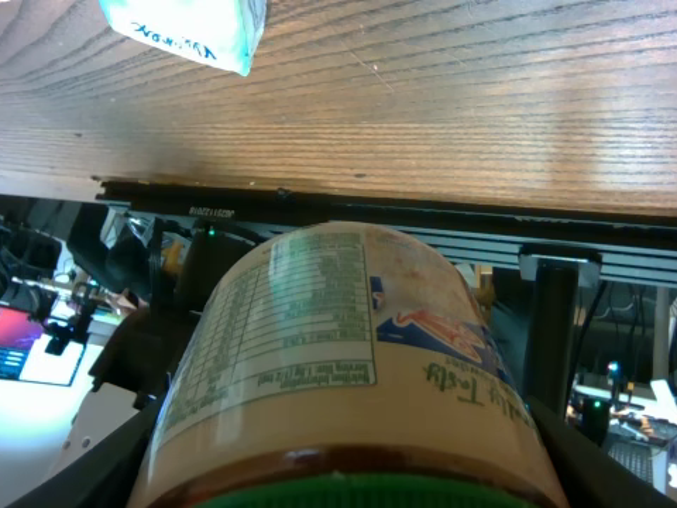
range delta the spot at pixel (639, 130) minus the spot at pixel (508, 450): 4.4 in
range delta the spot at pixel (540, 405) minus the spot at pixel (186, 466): 0.9 in
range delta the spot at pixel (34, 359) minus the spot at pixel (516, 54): 97.8 in
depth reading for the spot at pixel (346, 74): 7.7 in
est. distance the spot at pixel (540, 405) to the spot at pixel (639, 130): 5.7 in
